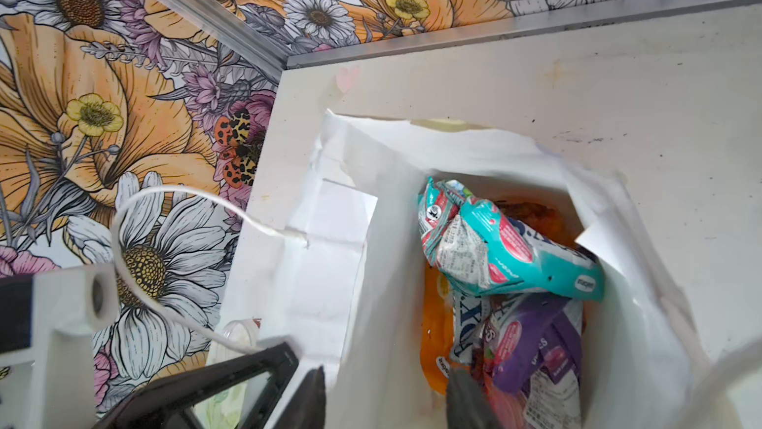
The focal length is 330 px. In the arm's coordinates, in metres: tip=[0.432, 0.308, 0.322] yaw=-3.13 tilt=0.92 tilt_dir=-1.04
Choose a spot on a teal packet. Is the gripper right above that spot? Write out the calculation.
Teal packet: pixel (499, 253)
Where the gripper would land: (510, 341)
Gap right in the picture ≈ 0.006 m (measured in the arm's xy plane; from this camera angle, the point appears left of the landing spot)
Gap up in the picture ≈ 0.050 m
Picture right, in the arm's axes = (cos(yaw), sin(yaw)) = (cos(-3.13), sin(-3.13)) = (-1.000, -0.012)
Picture up, in the arm's axes = (-sin(yaw), cos(yaw)) = (0.012, -1.000)
Move = gap right · picture right + gap up · picture up = 0.006 · (-1.000, -0.012) + 0.050 · (0.012, -1.000) = (-0.005, -0.050) m
Goal = tip + move = (0.432, 0.308) + (-0.005, -0.050) = (0.427, 0.258) m
Length of the move = √((-0.005)² + (-0.050)²) = 0.050 m
Lined up (within 0.02 m)? 0.050 ≥ 0.02, so no
